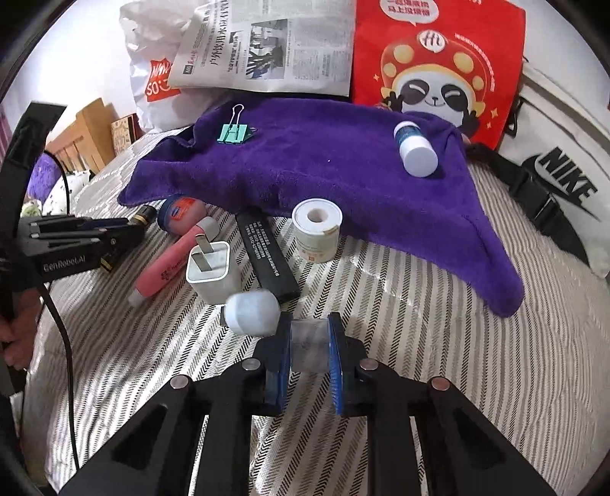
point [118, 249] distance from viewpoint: 0.153 m
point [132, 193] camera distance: 0.203 m
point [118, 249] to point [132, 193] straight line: 0.091 m
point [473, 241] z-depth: 0.122 m
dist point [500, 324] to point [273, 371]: 0.151 m
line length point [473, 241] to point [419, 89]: 0.236 m
